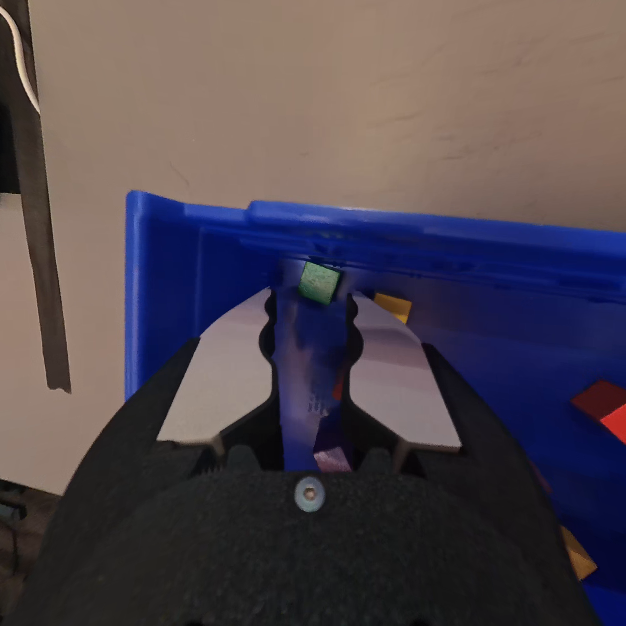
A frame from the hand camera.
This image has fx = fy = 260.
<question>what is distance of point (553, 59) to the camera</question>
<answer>12.9 centimeters</answer>
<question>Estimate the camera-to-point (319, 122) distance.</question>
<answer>15.2 centimeters</answer>
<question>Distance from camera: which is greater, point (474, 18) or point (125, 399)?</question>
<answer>point (474, 18)</answer>
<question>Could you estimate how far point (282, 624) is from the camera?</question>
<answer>3.6 centimeters</answer>
